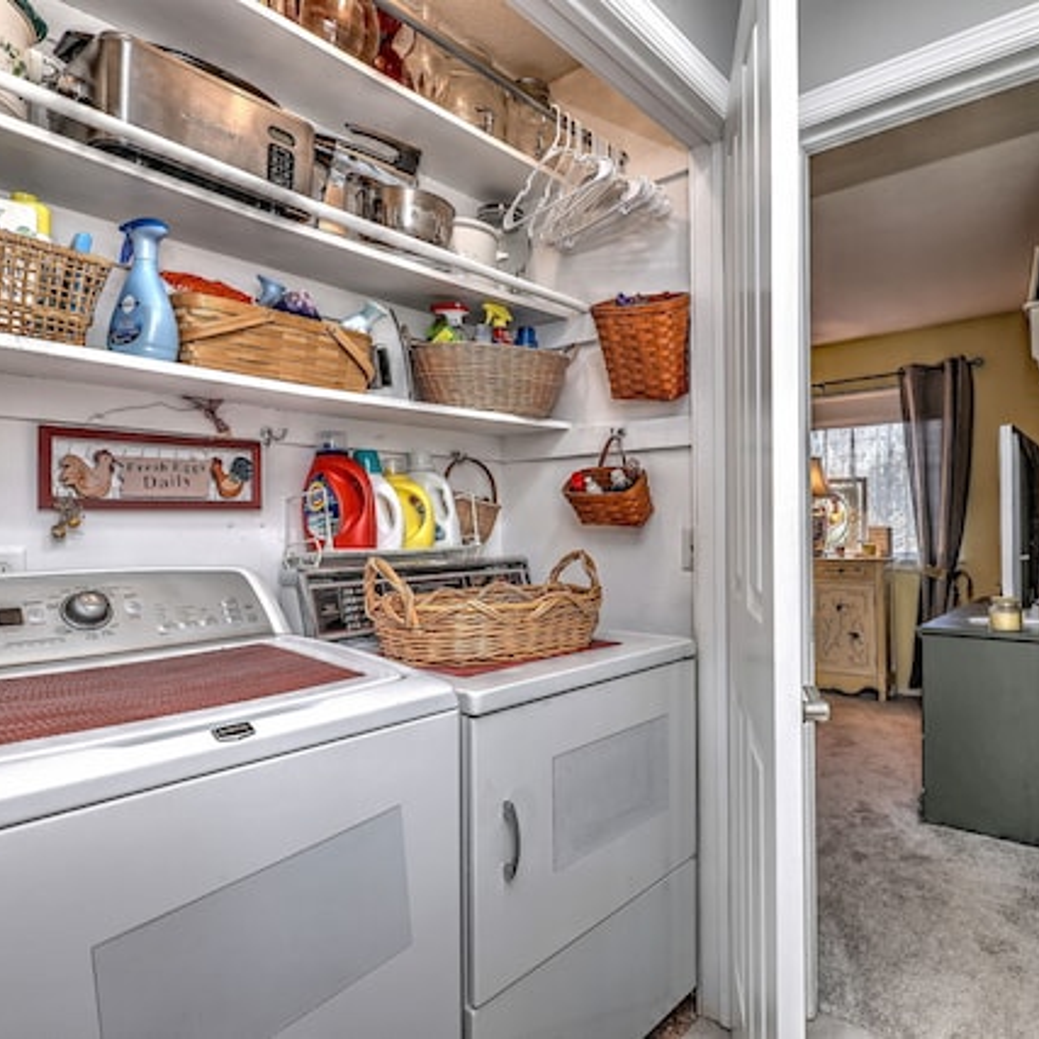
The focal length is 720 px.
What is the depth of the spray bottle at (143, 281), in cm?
126.2
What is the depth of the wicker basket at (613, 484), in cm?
180.8
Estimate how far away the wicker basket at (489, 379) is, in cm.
173.1
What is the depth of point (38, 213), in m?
1.18
